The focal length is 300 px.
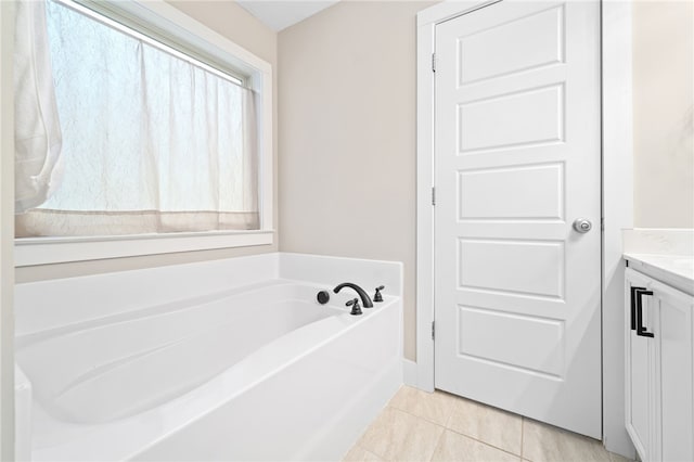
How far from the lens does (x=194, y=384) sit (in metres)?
1.41

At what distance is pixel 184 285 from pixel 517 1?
2295mm

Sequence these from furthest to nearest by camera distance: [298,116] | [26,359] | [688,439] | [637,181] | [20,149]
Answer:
1. [298,116]
2. [637,181]
3. [26,359]
4. [688,439]
5. [20,149]

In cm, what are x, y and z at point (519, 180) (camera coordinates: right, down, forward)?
(85, -25, 147)

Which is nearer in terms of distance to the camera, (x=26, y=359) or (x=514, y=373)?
(x=26, y=359)

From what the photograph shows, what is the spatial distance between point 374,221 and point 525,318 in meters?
0.96

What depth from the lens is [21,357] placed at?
103cm

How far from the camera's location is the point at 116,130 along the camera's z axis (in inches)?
57.9

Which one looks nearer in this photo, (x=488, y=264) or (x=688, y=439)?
(x=688, y=439)

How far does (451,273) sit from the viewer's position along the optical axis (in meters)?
1.67

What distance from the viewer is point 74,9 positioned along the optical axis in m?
1.34

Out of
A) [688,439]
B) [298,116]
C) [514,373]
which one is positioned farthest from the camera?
[298,116]

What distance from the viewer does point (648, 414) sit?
1002mm

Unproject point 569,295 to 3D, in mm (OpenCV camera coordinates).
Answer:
(1024, 297, 1373)

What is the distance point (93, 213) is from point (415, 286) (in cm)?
169

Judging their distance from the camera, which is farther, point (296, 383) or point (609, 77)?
point (609, 77)

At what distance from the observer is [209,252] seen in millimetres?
1883

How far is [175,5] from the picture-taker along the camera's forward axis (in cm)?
168

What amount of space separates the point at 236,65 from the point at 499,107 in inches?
68.4

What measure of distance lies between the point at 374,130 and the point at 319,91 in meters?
0.57

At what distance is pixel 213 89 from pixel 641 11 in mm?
2204

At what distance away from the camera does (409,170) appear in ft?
5.82

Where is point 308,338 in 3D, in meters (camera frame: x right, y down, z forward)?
(-0.15, 0.41, 1.14)
